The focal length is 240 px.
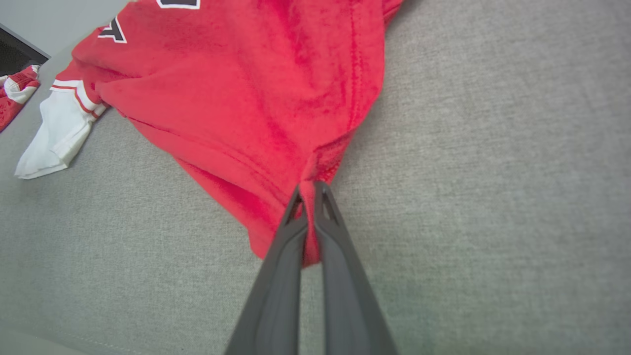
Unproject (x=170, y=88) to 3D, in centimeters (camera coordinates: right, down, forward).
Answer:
(-10.5, -6.3, 17.3)

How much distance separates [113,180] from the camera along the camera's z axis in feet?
0.585

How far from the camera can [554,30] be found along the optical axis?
0.340ft

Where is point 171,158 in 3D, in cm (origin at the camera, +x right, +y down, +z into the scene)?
(-9.9, -1.1, 16.5)

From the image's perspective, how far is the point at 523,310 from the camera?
83 mm

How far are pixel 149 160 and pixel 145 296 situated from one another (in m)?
0.091

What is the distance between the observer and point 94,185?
0.609ft

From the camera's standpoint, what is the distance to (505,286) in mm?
88

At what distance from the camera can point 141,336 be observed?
13.7 centimetres

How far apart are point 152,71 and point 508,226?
0.799ft

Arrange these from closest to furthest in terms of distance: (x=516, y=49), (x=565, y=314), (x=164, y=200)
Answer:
(x=565, y=314), (x=516, y=49), (x=164, y=200)

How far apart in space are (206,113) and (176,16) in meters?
0.080

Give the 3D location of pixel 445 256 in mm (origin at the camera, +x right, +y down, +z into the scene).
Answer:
(53, 33, 97)

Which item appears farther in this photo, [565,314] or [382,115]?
[382,115]

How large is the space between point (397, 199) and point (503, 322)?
59 millimetres

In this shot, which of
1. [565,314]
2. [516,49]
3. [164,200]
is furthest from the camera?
[164,200]

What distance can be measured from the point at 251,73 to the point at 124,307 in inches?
6.67

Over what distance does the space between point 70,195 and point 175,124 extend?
0.129 metres

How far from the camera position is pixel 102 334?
14.8cm

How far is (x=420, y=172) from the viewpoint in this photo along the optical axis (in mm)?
108

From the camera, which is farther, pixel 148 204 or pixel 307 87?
pixel 148 204

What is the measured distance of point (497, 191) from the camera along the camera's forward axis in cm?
9.6

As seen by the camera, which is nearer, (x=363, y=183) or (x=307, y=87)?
(x=363, y=183)
